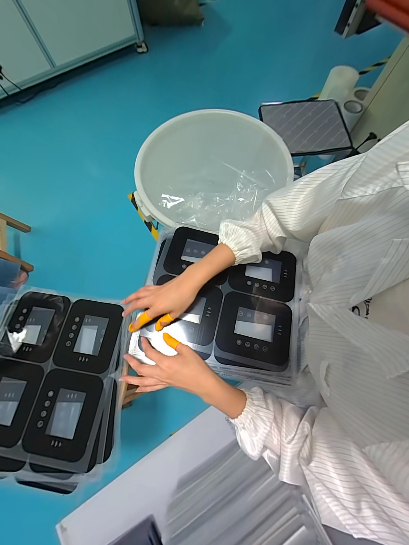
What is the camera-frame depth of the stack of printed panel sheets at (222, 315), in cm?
46.8
